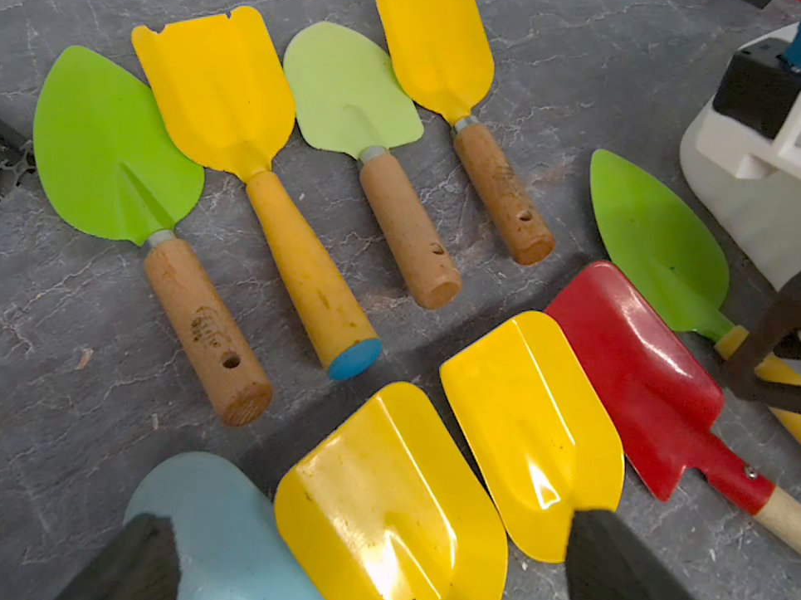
> Estimate the straight-line distance from the gripper tips to the green-bladed shovel seen at (660,241).
28.3cm
> Estimate the straight-line distance from the gripper tips to the blue shovel seen at (232,594).
13.1cm
